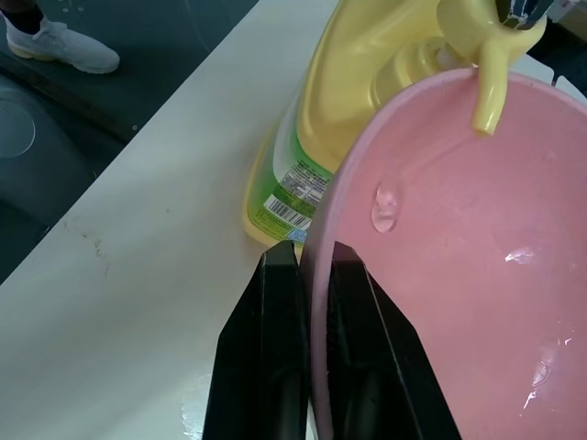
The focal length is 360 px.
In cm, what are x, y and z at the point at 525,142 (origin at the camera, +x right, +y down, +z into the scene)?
(8.3, -2.7, 12.6)

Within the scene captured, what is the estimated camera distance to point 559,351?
0.473 ft

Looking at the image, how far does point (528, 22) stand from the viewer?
0.316ft

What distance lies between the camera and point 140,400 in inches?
7.73

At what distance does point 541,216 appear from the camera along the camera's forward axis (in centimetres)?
14.5

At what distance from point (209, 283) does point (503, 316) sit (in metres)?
0.161

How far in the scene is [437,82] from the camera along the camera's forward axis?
95 millimetres

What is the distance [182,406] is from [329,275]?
0.172 metres

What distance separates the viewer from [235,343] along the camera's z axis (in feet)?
0.205

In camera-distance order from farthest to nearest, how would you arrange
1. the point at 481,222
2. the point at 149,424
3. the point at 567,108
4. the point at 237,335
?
the point at 149,424
the point at 481,222
the point at 567,108
the point at 237,335

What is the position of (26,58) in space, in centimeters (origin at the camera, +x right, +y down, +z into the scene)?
(-70.1, -43.2, 95.5)

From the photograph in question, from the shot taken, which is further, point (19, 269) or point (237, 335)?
point (19, 269)

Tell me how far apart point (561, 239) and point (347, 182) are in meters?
0.121

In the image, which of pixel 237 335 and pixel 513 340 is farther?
pixel 513 340

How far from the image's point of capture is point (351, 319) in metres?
0.063

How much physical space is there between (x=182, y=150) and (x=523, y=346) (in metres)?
0.227

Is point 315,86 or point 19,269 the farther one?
point 19,269

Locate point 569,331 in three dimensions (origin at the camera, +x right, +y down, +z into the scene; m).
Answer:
(0.113, 0.045, 0.144)

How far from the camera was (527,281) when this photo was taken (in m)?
0.147

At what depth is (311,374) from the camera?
0.218ft

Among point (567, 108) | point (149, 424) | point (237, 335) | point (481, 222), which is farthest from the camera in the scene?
point (149, 424)

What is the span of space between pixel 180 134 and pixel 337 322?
0.229 meters

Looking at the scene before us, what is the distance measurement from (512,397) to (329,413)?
0.114 meters
